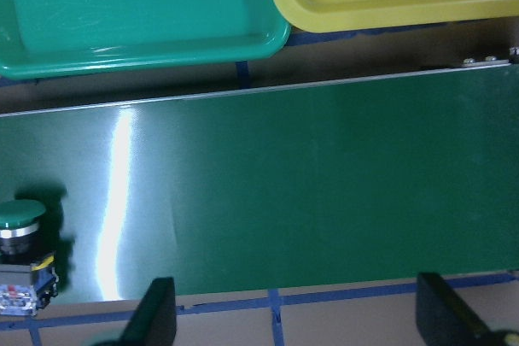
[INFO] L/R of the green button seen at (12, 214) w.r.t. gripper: Left.
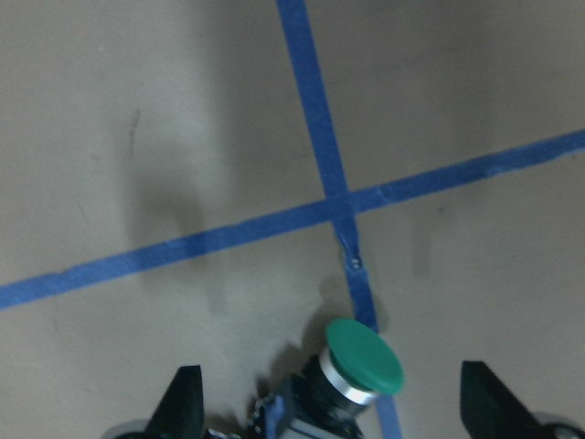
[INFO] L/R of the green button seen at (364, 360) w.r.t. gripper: Right.
